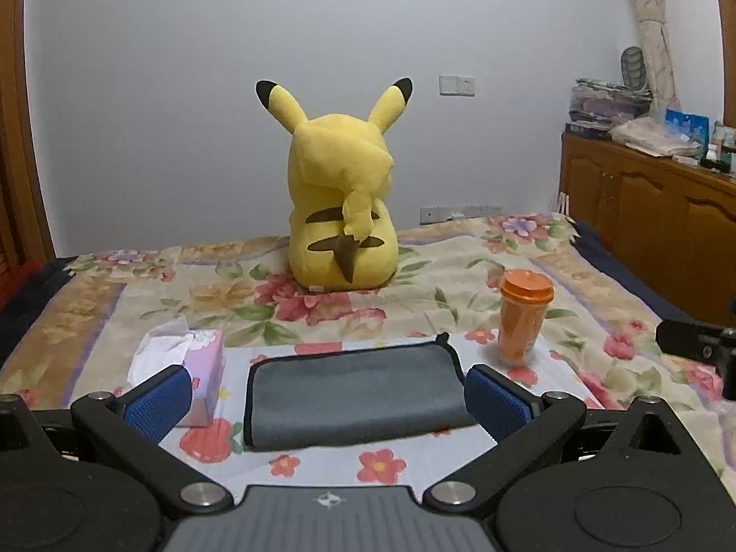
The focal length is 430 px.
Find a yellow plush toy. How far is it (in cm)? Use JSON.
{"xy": [341, 229], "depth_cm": 83.1}
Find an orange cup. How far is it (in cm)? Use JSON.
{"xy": [527, 291], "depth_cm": 53.9}
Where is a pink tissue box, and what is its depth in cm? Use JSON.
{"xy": [205, 363], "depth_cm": 53.3}
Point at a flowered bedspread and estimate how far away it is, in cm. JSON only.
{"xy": [236, 289], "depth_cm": 91.6}
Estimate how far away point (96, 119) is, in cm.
158.5
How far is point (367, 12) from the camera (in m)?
1.549
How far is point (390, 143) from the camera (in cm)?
179.2
